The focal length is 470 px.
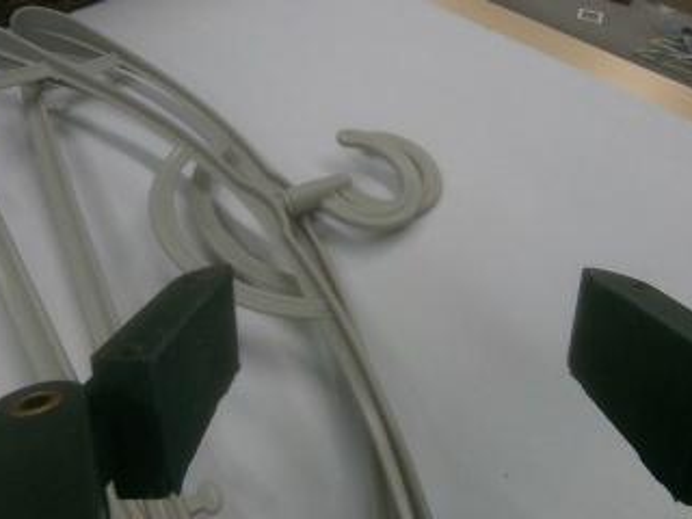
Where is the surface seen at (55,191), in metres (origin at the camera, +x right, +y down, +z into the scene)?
(-0.147, -0.035, 0.241)

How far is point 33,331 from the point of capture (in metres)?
0.19

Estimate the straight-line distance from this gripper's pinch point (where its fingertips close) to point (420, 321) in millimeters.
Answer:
101

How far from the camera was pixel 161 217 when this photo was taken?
221 millimetres

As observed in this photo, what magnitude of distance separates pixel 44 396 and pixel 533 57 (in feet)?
1.28

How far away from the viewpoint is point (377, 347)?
7.85 inches

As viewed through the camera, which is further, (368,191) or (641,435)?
(368,191)

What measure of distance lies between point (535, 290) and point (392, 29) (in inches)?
9.95

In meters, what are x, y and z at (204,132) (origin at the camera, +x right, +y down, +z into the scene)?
(-0.082, -0.074, 0.276)

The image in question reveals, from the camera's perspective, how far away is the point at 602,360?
8.7 centimetres

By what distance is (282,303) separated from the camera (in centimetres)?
18.5

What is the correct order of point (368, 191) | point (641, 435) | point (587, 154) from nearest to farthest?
point (641, 435) < point (368, 191) < point (587, 154)

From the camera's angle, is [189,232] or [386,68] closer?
[189,232]

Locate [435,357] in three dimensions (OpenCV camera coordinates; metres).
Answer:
(0.038, 0.042, 0.198)

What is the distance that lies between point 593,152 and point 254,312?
9.16 inches

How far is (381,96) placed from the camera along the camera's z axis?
1.026 feet

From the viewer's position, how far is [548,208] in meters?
0.26

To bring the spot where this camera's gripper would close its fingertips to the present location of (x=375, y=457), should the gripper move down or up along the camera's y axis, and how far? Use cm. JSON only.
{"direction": "down", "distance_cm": 6.5}

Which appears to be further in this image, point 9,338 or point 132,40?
point 132,40

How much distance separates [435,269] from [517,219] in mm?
61

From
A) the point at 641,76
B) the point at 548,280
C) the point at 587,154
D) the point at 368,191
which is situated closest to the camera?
the point at 548,280

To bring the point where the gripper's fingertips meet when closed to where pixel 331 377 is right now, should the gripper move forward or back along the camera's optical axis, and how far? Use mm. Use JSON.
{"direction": "forward", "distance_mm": 78}

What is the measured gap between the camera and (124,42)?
33.2 centimetres

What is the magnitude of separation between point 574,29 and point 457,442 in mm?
2110

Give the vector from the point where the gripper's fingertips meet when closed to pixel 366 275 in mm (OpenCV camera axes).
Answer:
(-2, 1, 110)

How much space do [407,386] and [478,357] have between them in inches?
1.36

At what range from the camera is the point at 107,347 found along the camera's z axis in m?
0.07
